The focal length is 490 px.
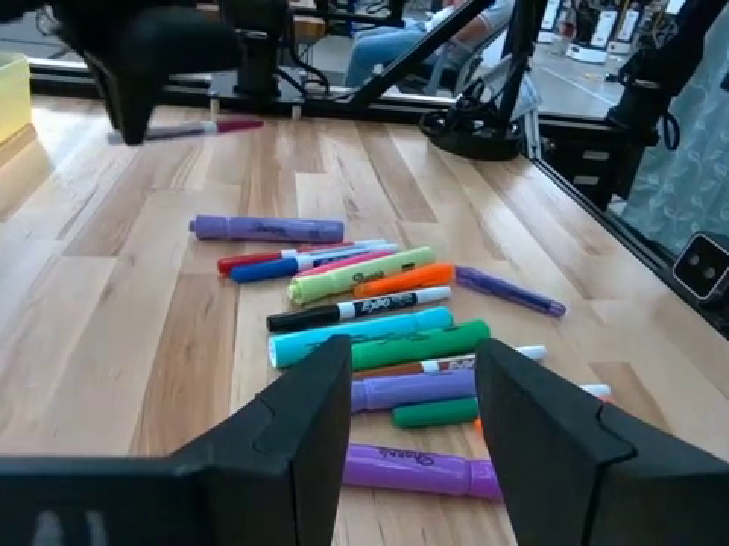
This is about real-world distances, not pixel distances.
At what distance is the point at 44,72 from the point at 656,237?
121.01 inches

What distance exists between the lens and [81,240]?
38.1 cm

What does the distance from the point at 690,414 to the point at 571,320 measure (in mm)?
98

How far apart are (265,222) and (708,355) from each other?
352 millimetres

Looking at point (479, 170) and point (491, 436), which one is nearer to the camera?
point (491, 436)

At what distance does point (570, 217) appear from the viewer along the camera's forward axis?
1.734 ft

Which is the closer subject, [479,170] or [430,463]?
[430,463]

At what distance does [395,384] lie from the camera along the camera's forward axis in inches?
10.74

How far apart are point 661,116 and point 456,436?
807 millimetres

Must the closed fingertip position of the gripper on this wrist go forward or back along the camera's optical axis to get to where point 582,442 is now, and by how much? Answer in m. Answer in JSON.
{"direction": "back", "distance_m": 0.046}

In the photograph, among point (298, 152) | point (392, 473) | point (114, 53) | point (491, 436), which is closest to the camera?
point (491, 436)

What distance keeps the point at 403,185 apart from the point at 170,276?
0.28 m

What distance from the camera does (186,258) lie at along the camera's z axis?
0.38 metres

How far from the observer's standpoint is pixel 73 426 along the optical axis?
0.800 feet

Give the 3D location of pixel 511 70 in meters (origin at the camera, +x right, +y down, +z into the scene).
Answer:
(0.201, -0.278, 0.669)

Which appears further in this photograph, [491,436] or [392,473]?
[392,473]

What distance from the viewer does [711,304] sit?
0.39 metres

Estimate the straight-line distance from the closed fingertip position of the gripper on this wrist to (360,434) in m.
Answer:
0.17

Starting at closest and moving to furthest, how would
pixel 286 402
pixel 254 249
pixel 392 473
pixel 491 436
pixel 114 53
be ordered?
pixel 286 402, pixel 491 436, pixel 392 473, pixel 114 53, pixel 254 249

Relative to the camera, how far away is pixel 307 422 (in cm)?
6.6

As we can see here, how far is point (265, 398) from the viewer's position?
74 millimetres

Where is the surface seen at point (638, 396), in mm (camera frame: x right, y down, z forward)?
(175, 79, 306)

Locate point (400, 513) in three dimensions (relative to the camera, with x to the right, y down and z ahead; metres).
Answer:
(0.017, 0.111, 0.225)

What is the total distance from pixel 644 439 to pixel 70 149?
59.0 cm

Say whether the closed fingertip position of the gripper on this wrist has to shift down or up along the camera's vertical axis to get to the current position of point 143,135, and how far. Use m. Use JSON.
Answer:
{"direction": "up", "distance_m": 0.123}

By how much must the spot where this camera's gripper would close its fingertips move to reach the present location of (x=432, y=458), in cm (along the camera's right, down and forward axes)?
(1.9, 6.9, 12.6)

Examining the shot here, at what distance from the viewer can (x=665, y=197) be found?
277.6 cm
